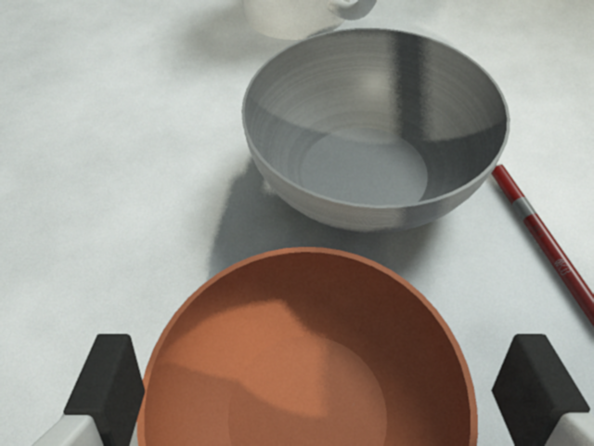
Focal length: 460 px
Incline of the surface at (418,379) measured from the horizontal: 43 degrees
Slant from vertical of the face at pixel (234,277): 5 degrees
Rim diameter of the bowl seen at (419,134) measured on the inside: 11.0 cm
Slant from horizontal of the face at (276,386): 0 degrees
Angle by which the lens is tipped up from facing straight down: 35 degrees
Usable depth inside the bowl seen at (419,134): 4.3 cm
